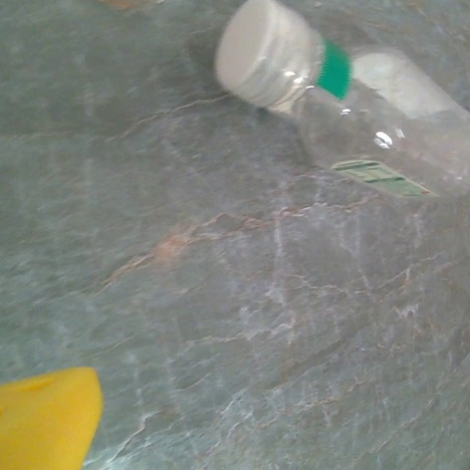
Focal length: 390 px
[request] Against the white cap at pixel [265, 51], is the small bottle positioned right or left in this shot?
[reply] Right
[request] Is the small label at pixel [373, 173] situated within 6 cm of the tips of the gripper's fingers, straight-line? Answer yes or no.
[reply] No
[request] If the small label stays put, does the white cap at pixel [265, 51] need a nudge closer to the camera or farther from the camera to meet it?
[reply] Farther
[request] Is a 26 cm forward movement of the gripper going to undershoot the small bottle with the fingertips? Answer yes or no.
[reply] No
